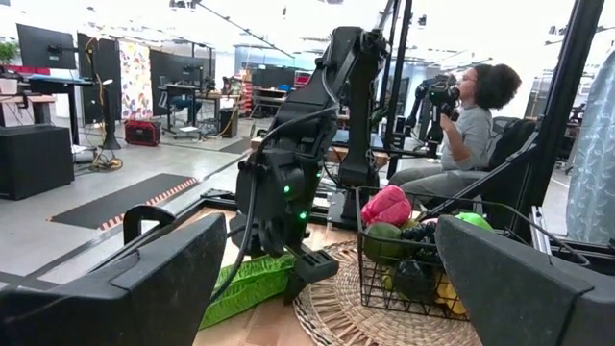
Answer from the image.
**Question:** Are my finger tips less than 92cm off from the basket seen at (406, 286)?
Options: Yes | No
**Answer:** Yes

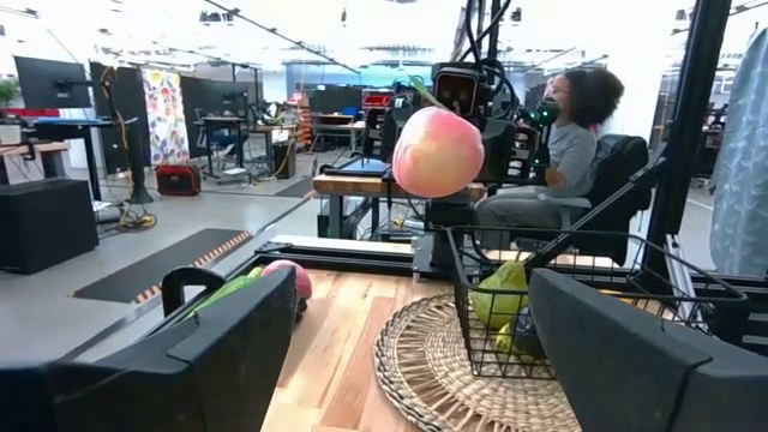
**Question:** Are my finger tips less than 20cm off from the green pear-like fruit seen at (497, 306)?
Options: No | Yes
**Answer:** No

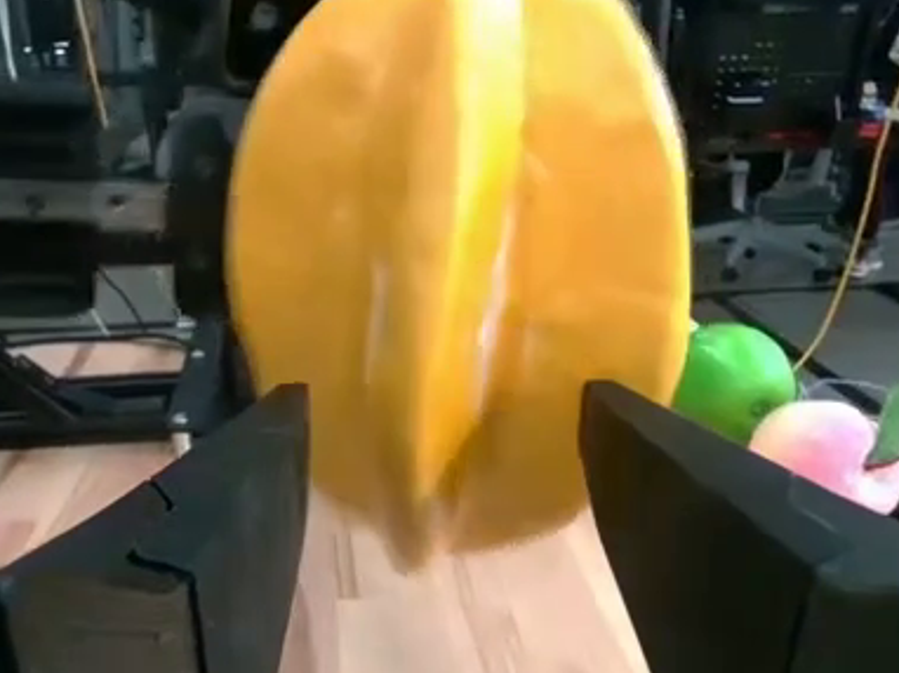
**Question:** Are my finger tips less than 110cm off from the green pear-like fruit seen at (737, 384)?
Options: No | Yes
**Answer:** Yes

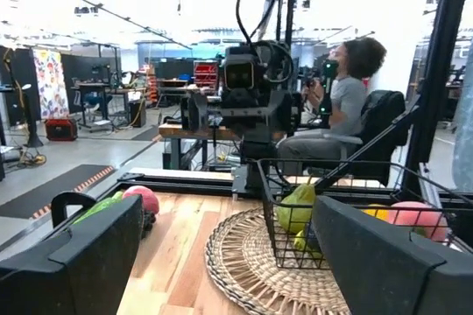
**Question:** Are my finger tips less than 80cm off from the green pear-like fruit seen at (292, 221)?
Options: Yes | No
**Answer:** Yes

